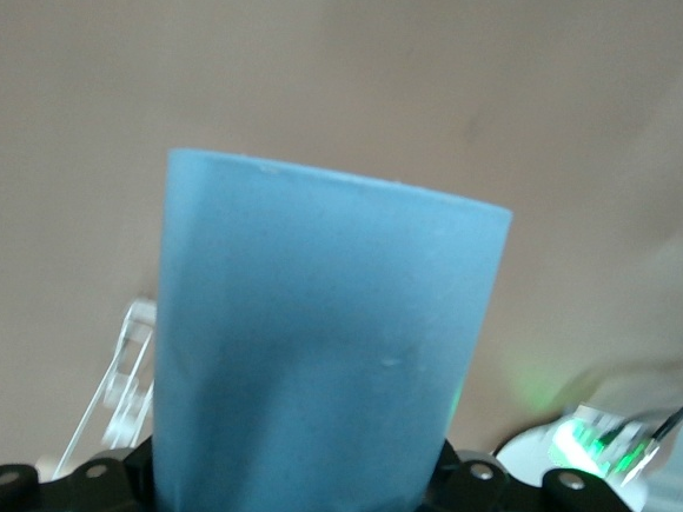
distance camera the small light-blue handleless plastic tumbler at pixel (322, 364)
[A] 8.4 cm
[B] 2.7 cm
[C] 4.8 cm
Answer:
[A]
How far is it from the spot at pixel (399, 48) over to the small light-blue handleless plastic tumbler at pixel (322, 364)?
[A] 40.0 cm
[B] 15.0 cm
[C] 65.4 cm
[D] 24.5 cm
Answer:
[A]
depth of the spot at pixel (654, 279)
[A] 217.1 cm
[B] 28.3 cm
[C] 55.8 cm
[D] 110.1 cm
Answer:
[C]
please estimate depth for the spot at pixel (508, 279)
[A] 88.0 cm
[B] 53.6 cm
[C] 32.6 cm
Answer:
[B]
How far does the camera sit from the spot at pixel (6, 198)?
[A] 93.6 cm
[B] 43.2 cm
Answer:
[B]
